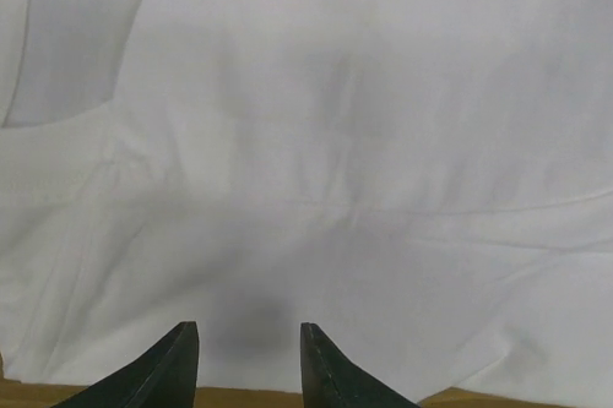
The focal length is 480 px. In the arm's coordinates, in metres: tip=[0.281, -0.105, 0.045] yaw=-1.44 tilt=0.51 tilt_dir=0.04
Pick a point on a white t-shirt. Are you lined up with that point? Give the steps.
White t-shirt: at (405, 163)
Spot straight below the gripper: (246, 293)
Gap right in the image ≈ 0.054 m
Gap up in the image ≈ 0.047 m
Image right, in the arm's axes = (cos(yaw), sin(yaw)) = (cos(-1.44), sin(-1.44)) = (0.130, -0.991)
Image up, in the arm's axes = (-sin(yaw), cos(yaw)) = (0.991, 0.130)
Move = gap right × image right + gap up × image up = 0.054 × (0.130, -0.991) + 0.047 × (0.991, 0.130) = (0.054, -0.047) m
Goal = tip + move = (0.281, -0.105) + (0.054, -0.047) = (0.335, -0.152) m
Distance to move = √(0.054² + (-0.047)²) = 0.072 m
Lined up (within 0.02 m)? 0.072 ≥ 0.02, so no
